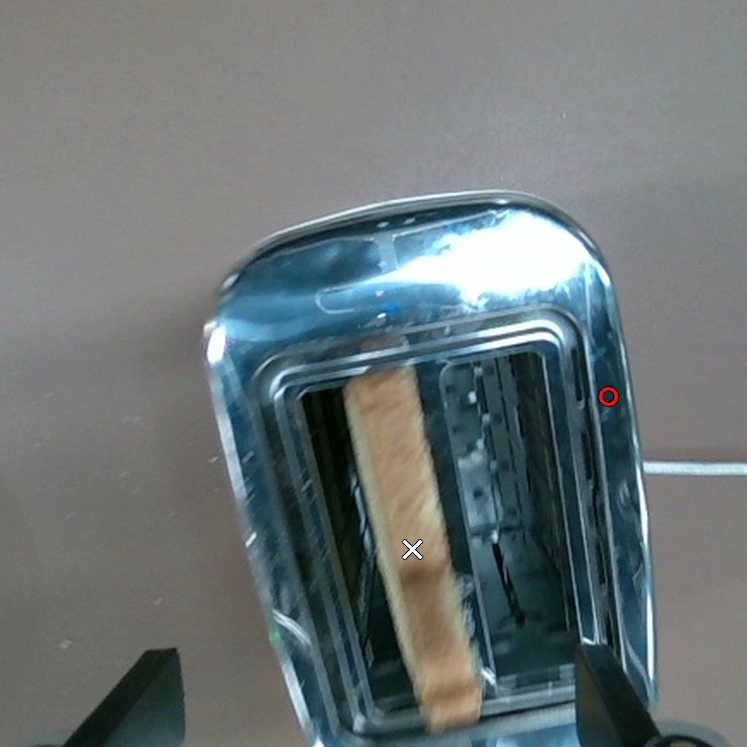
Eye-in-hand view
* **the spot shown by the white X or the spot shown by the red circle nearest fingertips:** The spot shown by the white X
